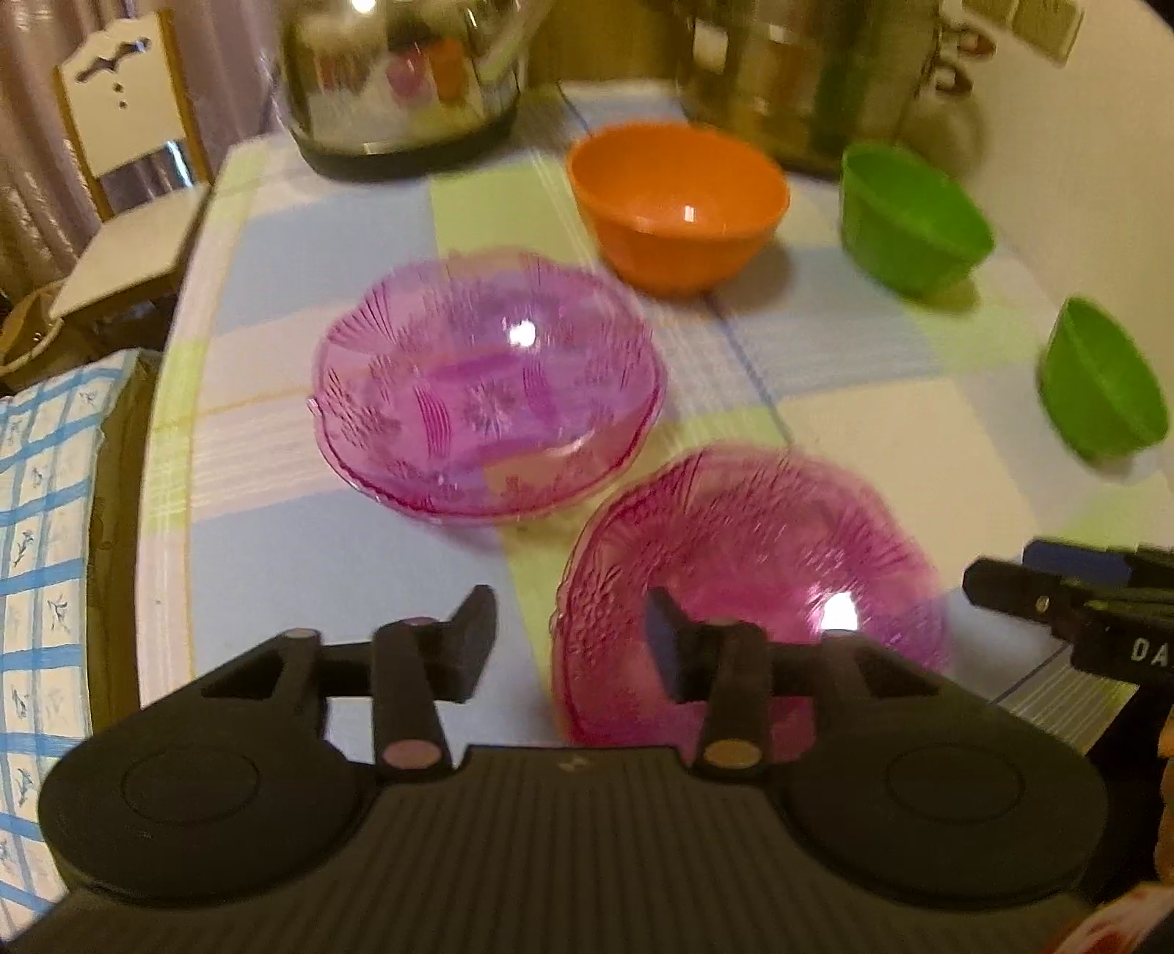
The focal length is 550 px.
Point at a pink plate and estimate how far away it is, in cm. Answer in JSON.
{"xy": [486, 385], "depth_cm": 31.0}
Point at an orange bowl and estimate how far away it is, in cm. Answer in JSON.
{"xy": [679, 203], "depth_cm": 37.7}
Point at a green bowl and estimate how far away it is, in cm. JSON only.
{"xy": [931, 240], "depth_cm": 30.5}
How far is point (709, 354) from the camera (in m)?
0.34
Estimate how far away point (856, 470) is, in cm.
29.6
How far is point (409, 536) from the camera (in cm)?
26.1
